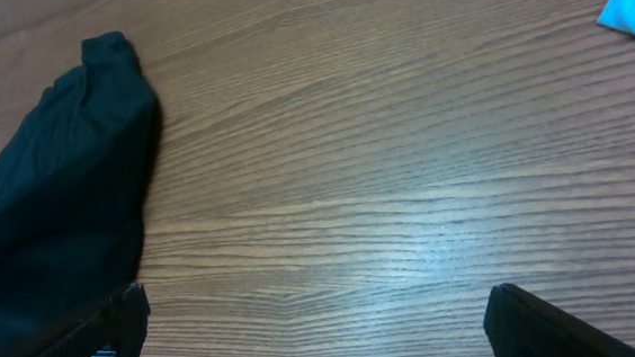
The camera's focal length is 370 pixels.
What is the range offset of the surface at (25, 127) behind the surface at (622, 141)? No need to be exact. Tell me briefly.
220 mm behind.
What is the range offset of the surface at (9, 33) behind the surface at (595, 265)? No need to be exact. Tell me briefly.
379 mm behind.
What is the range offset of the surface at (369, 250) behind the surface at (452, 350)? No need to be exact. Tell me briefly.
40 mm behind.
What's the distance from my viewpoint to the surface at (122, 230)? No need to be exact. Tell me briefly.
About 349 mm.
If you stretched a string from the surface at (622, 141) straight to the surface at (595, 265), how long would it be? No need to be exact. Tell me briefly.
Straight line: 87 mm.
